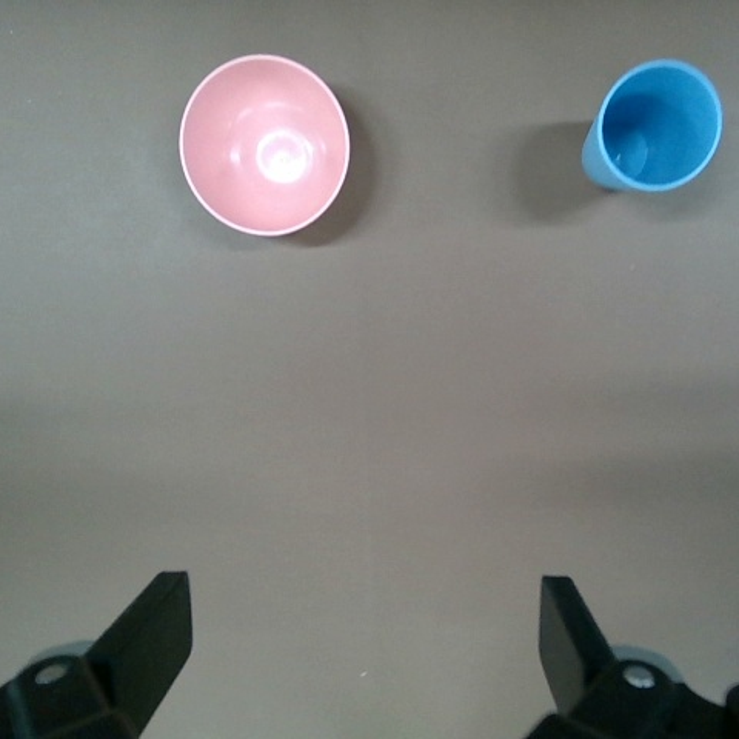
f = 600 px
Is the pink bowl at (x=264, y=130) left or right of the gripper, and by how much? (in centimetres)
left by 10.9 centimetres

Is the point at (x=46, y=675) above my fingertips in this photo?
no

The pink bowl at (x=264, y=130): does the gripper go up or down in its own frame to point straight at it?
up

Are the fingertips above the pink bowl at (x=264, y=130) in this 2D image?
no

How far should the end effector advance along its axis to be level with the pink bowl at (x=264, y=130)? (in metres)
0.367 metres

